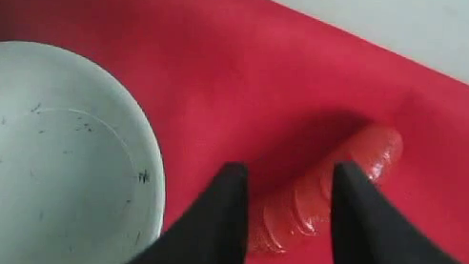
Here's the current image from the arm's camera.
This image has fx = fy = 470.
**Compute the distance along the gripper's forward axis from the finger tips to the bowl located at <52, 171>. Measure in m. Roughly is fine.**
About 0.10 m.

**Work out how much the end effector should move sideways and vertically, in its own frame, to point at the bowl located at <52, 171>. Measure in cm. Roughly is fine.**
Move 12 cm left and 6 cm down.

